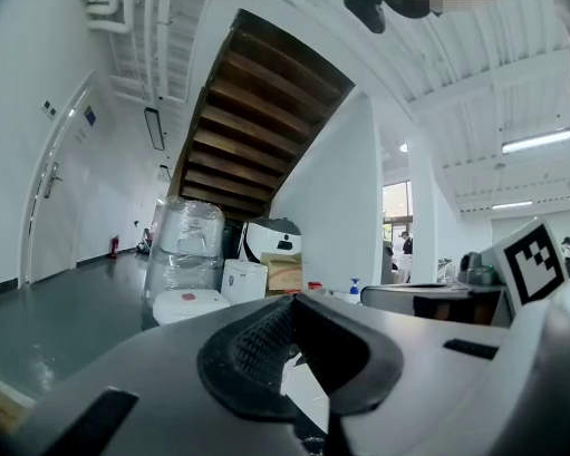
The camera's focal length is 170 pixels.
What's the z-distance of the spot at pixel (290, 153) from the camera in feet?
6.0 ft

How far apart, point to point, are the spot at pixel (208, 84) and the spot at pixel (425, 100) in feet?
7.2 ft

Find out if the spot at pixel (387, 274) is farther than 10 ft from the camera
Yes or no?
no

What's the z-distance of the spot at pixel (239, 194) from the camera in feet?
7.2 ft

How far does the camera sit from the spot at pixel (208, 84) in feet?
3.5 ft

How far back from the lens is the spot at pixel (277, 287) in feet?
3.7 ft

